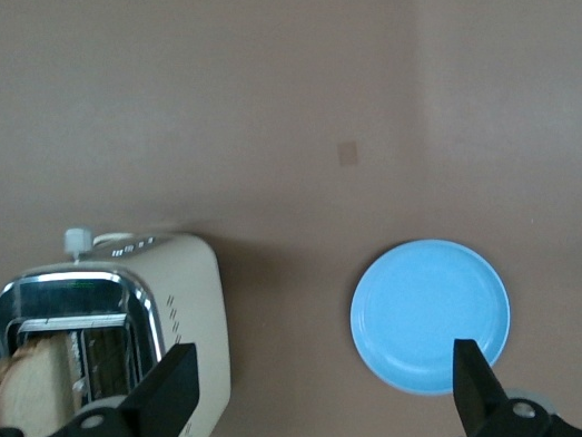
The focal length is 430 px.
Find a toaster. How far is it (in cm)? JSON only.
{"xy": [136, 294], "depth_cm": 37.9}
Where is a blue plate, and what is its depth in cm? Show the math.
Position in the image: (431, 293)
Endpoints: (362, 358), (494, 271)
Span in pixels = √((494 - 362)² + (358 - 271)²) = 158 px
Real span ≈ 19.8 cm
Distance from the camera = focal length · real span / span in pixels = 430 · 19.8 / 158 = 53.9 cm
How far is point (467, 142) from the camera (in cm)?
53.8
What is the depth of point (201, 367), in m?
0.463
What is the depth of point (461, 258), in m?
0.537
